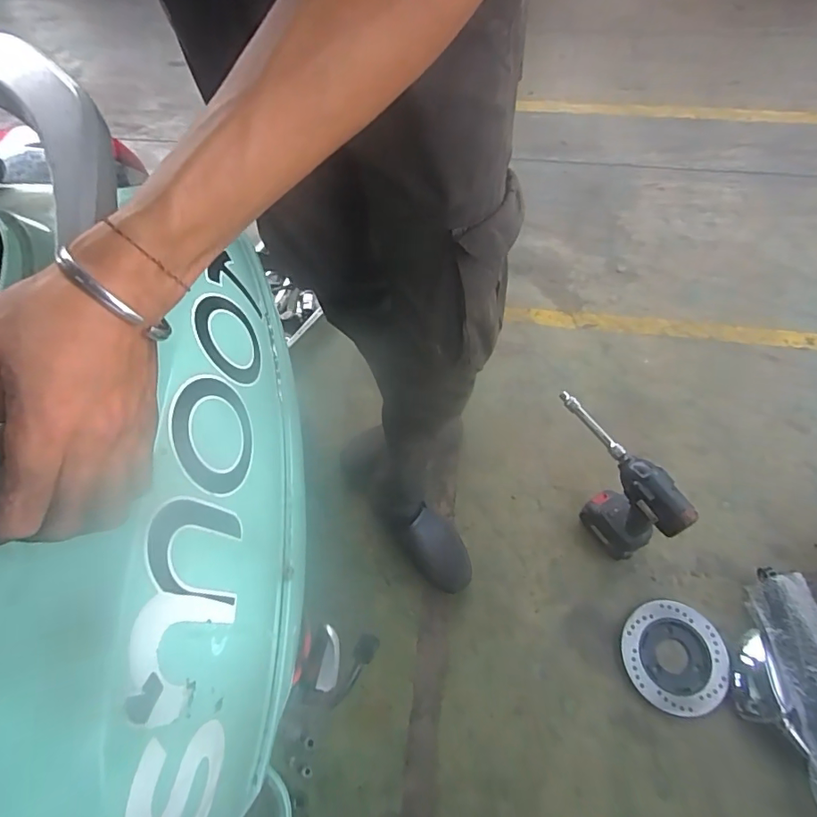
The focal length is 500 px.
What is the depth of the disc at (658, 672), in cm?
85.8
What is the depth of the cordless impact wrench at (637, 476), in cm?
88.5
